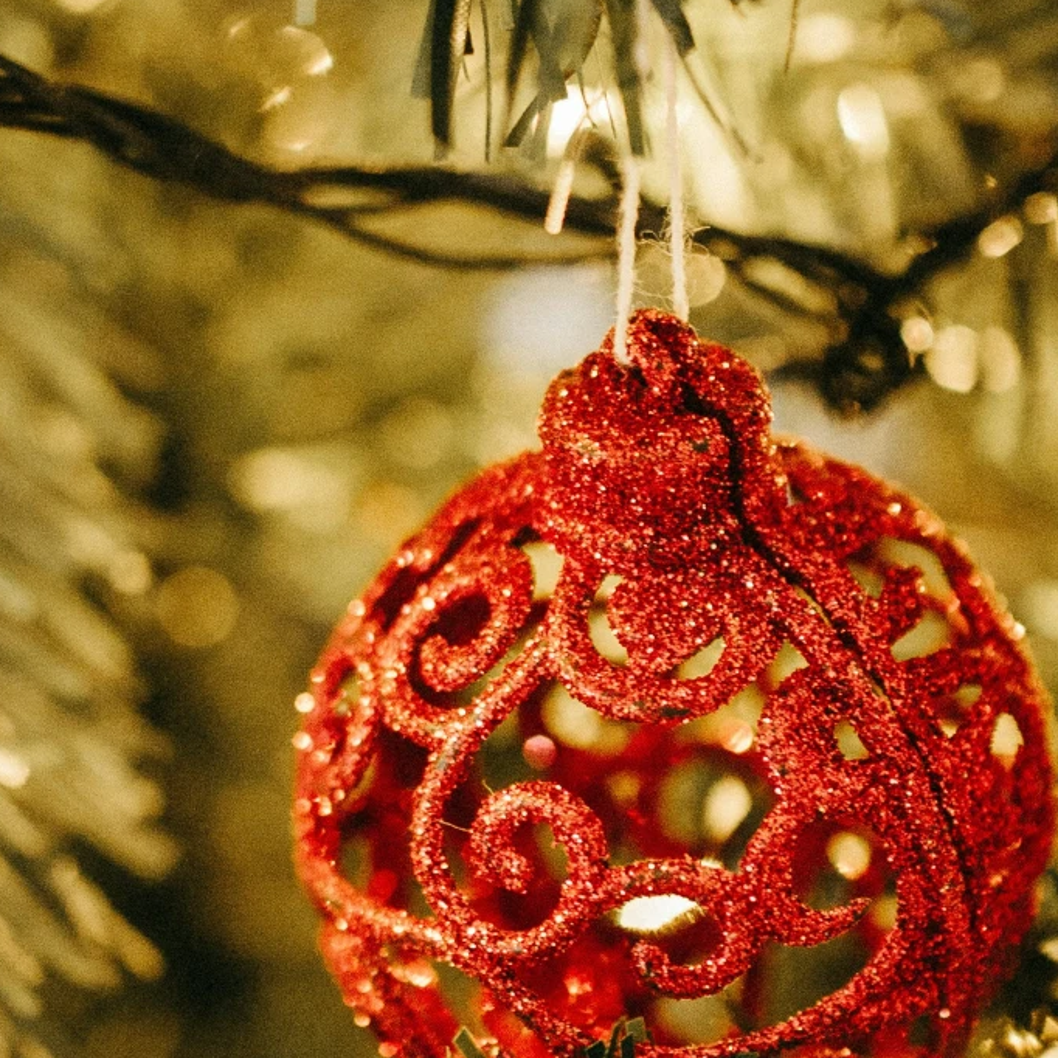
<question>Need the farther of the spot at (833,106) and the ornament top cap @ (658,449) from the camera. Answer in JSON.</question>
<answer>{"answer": "spot at (833,106)"}</answer>
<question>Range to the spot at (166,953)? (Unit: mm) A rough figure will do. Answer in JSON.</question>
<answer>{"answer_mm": 384}</answer>
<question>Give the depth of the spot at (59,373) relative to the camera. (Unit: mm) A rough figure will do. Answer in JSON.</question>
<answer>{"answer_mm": 327}</answer>
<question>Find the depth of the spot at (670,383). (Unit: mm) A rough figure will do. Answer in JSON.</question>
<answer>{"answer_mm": 206}</answer>
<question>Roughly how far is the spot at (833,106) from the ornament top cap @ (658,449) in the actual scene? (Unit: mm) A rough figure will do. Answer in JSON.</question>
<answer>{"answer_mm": 157}</answer>
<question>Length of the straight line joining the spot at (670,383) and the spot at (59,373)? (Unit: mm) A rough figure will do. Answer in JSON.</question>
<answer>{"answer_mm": 145}</answer>
